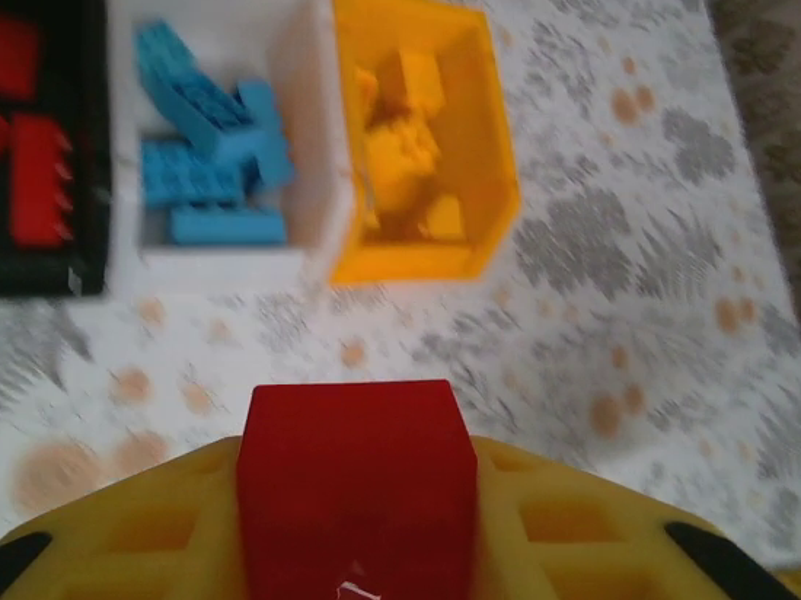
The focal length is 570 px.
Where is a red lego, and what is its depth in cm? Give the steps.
Pixel: (358, 474)
Edges: (238, 492), (475, 492)
Span in the image = 475 − 238 = 237 px
Physical span ≈ 3.1 cm
Distance from the camera = focal length × physical span ÷ span in the image = 570 × 3.1 ÷ 237 = 7.5 cm
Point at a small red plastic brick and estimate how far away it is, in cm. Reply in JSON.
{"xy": [2, 41], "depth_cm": 29.2}
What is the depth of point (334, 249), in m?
0.32
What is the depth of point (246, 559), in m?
0.07
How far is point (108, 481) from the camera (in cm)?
29.6
